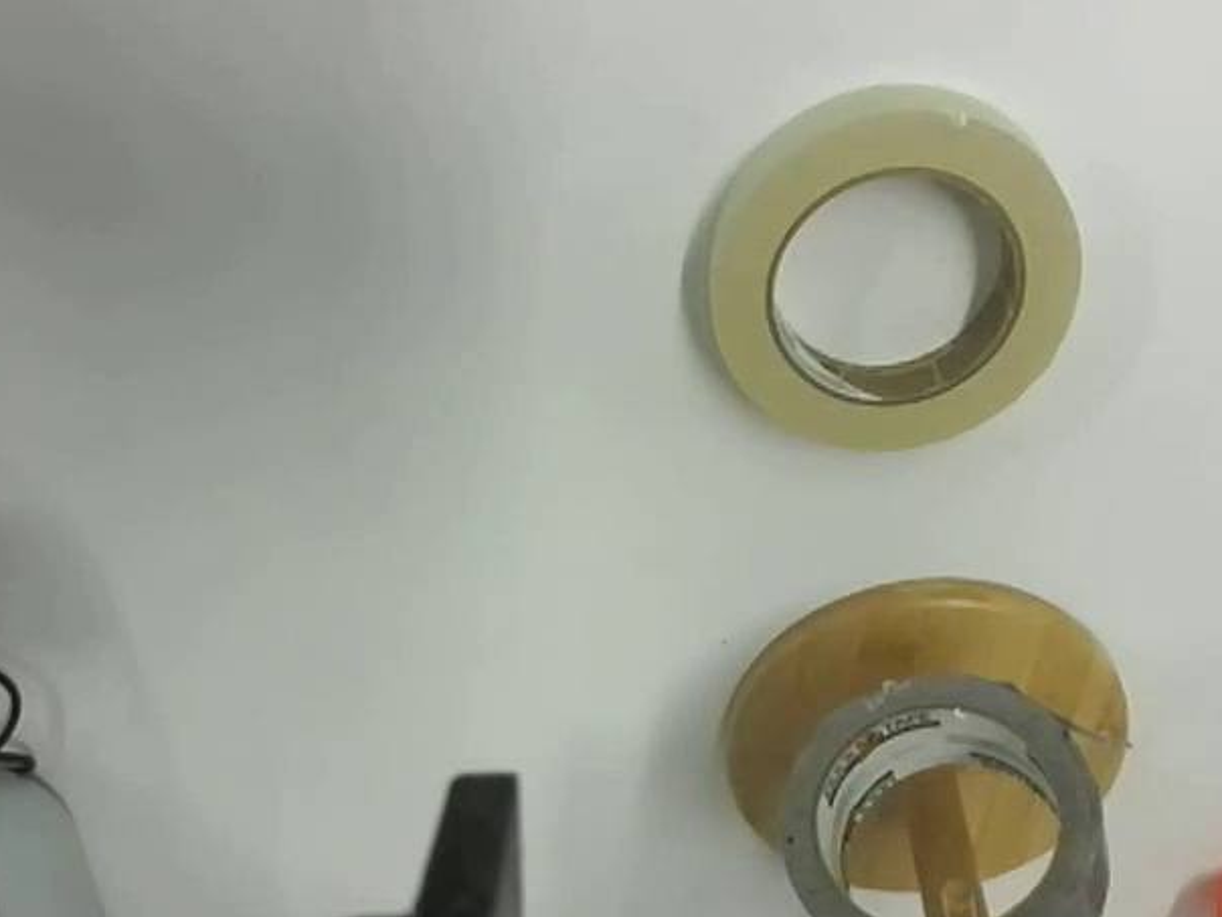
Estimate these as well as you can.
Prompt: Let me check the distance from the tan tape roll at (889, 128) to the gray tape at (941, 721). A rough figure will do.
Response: 19 cm

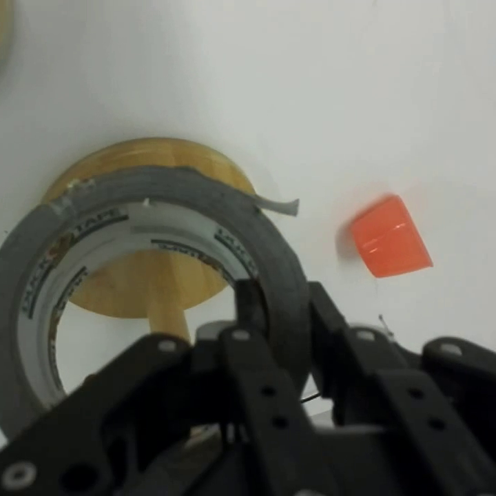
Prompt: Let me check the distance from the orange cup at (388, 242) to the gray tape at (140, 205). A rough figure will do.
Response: 27 cm

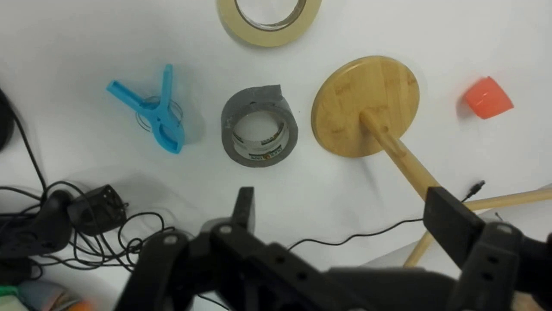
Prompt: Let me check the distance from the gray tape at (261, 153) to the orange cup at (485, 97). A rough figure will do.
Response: 34 cm

